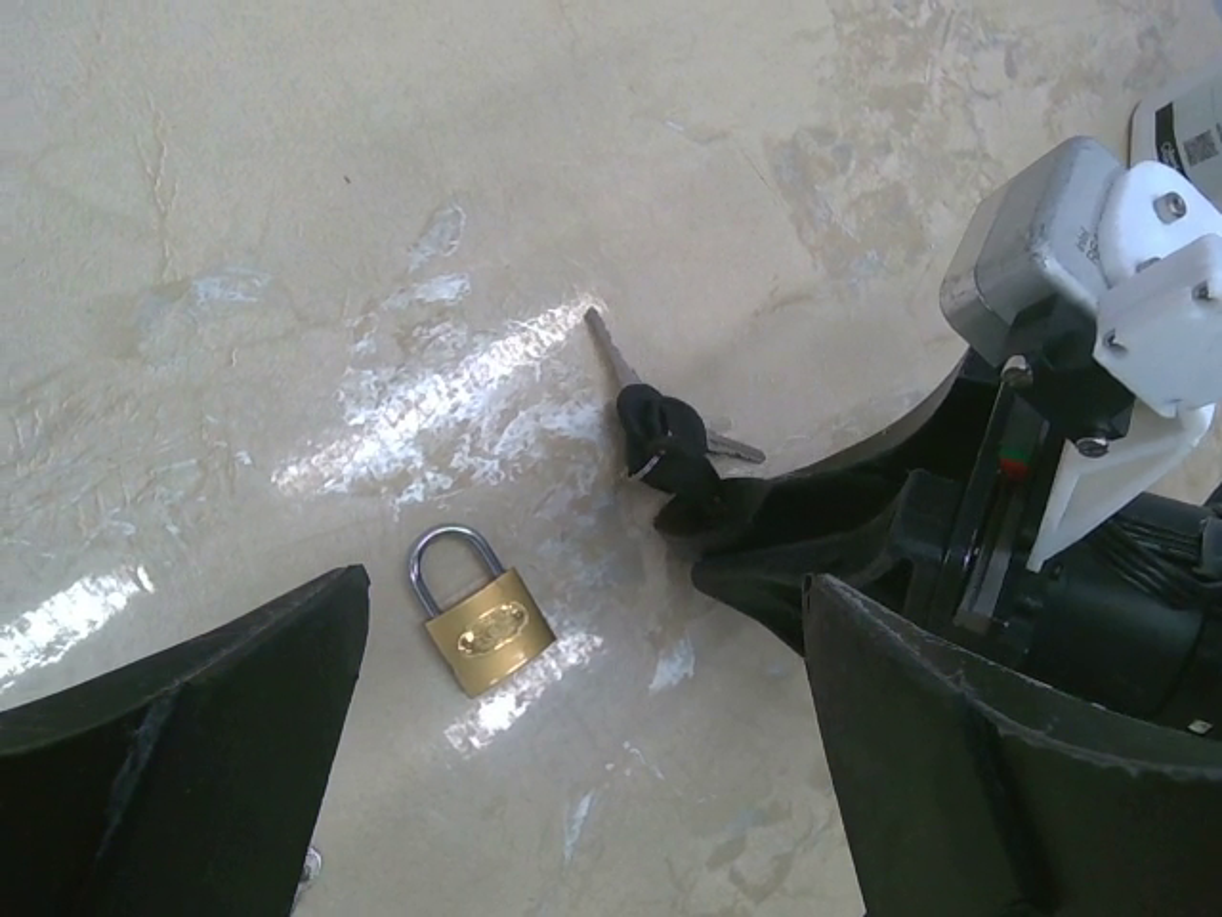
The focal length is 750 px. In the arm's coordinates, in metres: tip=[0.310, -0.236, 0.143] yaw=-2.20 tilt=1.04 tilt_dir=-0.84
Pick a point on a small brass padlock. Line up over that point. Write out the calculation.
Small brass padlock: at (493, 631)
Where the gripper would land: (481, 586)
Offset right in the picture ≈ 0.005 m
Offset up in the picture ≈ -0.015 m
Picture right, in the arm's axes = (cos(yaw), sin(yaw)) = (cos(-2.20), sin(-2.20)) = (-0.589, -0.808)
Picture up, in the arm's axes = (-sin(yaw), cos(yaw)) = (0.808, -0.589)
Move = offset right × picture right + offset up × picture up = 0.005 × (-0.589, -0.808) + (-0.015) × (0.808, -0.589) = (-0.015, 0.005) m
Target = tip + move = (0.310, -0.236) + (-0.015, 0.005) = (0.295, -0.231) m
Length of the move = √((-0.015)² + 0.005²) = 0.016 m
Already lined up (within 0.02 m)? 0.016 < 0.02, so yes
